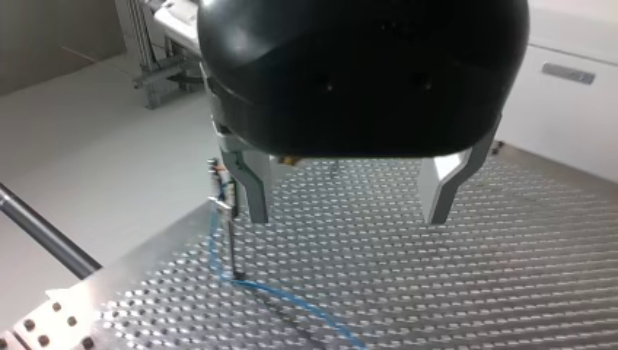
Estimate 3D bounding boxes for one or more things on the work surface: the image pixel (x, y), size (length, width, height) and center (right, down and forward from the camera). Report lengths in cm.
- metal rod stand: [225, 197], [3.1, 1.7, 16.3], [-8.9, 6.0, 49.1] cm

